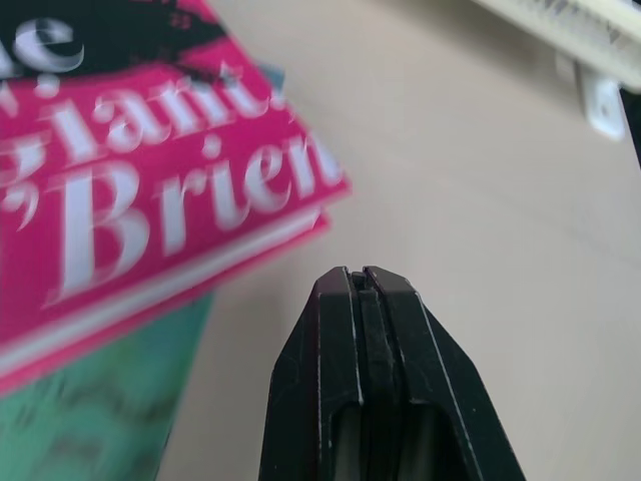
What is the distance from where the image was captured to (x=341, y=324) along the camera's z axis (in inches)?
2.63

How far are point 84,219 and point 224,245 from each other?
0.132 feet

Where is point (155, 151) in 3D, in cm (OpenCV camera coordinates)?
(-5.3, -2.9, 13.0)

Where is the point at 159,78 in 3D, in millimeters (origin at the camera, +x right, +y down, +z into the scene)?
(-58, -59, 145)

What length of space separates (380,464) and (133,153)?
115mm

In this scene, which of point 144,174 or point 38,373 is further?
point 144,174

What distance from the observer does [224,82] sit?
0.156 m

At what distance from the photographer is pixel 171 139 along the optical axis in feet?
0.440

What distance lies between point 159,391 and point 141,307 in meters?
0.027

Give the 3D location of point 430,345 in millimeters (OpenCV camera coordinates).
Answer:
(19, 18, 64)

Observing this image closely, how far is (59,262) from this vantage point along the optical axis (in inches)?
4.12

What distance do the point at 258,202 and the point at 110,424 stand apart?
0.261 feet

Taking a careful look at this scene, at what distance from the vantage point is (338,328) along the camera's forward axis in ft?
0.217

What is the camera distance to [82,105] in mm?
129

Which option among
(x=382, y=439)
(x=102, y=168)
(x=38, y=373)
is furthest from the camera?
(x=102, y=168)

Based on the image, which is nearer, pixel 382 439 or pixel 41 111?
pixel 382 439

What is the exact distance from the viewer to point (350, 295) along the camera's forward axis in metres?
0.073

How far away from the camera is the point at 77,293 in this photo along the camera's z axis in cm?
10.4

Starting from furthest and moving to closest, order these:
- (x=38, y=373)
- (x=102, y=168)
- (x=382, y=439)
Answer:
(x=102, y=168) → (x=38, y=373) → (x=382, y=439)

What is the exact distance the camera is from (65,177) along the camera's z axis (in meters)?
0.115

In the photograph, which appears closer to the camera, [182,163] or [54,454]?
[54,454]

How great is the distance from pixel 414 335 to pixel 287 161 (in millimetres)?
96
